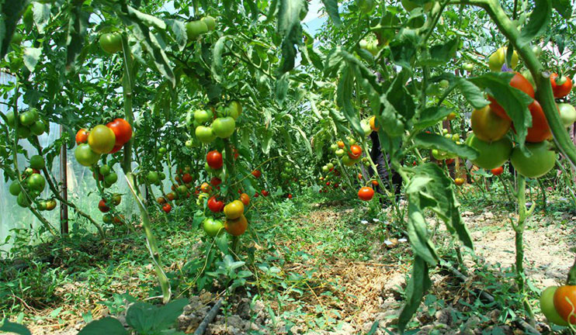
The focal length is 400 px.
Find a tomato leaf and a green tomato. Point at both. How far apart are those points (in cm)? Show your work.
Tomato leaf: pixel (508, 100), depth: about 53.7 cm
Green tomato: pixel (490, 152), depth: about 64.8 cm
Difference in the image plane: about 7.4 cm
Depth difference = 64.8 - 53.7 = 11.1 cm
Straight-line distance = sqrt(difference in the image plane^2 + depth difference^2) = sqrt(7.4^2 + 11.1^2) = 13.3 cm
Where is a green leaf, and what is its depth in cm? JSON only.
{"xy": [414, 291], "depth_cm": 52.4}
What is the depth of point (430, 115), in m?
0.579
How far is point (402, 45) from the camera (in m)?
0.631
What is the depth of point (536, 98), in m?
0.600
